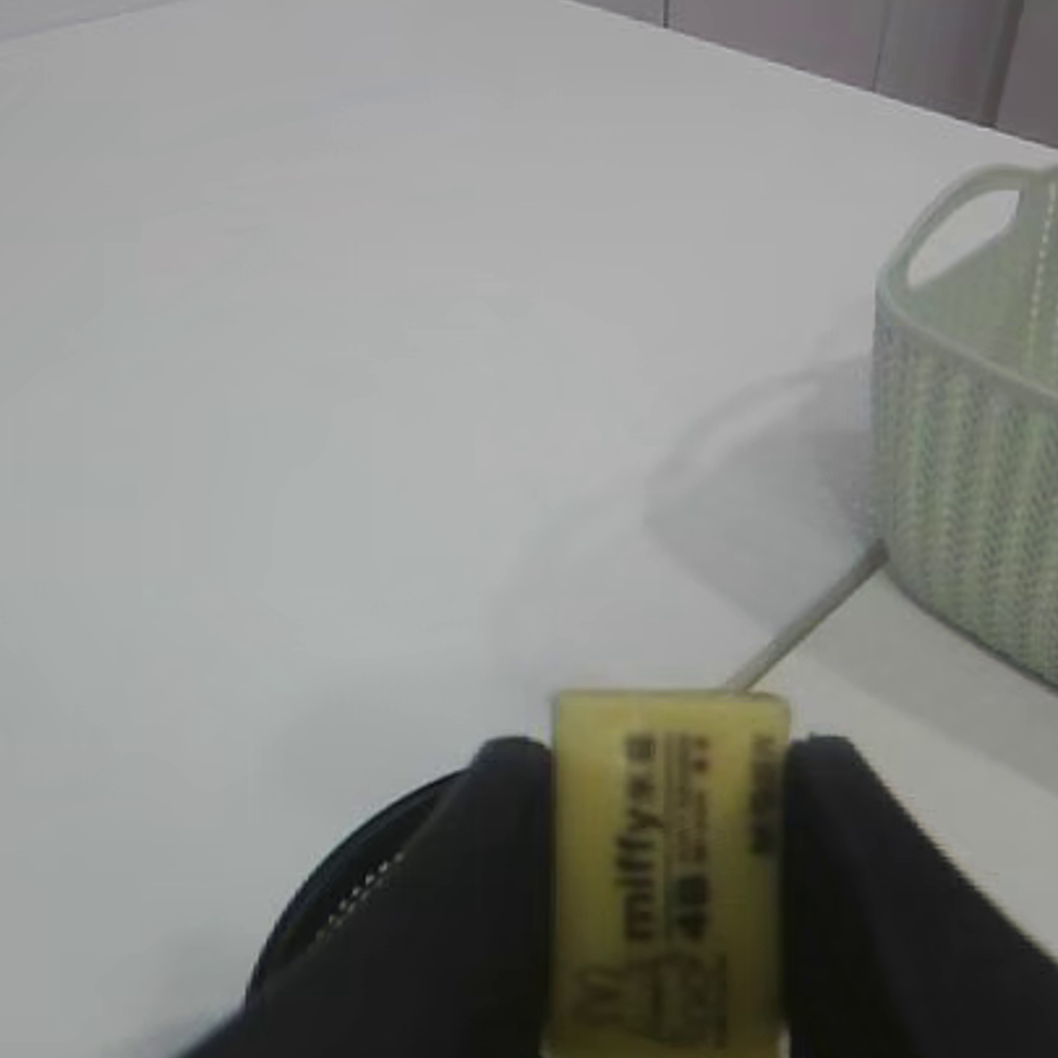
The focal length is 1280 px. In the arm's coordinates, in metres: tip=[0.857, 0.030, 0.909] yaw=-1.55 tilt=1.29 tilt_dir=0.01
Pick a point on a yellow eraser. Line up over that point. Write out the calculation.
Yellow eraser: at (670, 915)
Going straight down, the gripper lands at: (669, 831)
Error right in the image: about 0.000 m
Error up in the image: about -0.012 m
Image right, in the arm's axes = (cos(yaw), sin(yaw)) = (cos(-1.55), sin(-1.55)) = (0.021, -1.000)
Image up, in the arm's axes = (-sin(yaw), cos(yaw)) = (1.000, 0.021)
Move = error right * image right + error up * image up = 0.000 * (0.021, -1.000) + (-0.012) * (1.000, 0.021) = (-0.012, 0.000) m
Goal = tip + move = (0.857, 0.030) + (-0.012, 0.000) = (0.845, 0.030) m
Length of the move = sqrt((-0.012)^2 + 0.000^2) = 0.012 m
Lined up to begin with (within 0.02 m)? 0.012 < 0.02, so yes
